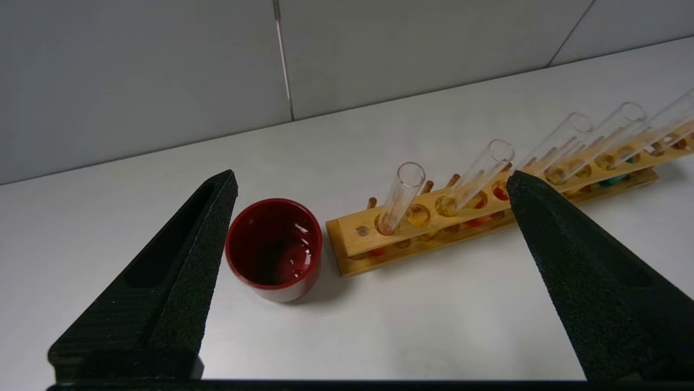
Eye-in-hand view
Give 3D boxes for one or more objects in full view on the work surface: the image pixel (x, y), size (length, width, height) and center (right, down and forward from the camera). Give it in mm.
1. red cup: [274, 246]; [83, 80, 85]; [-64, 61, 338] mm

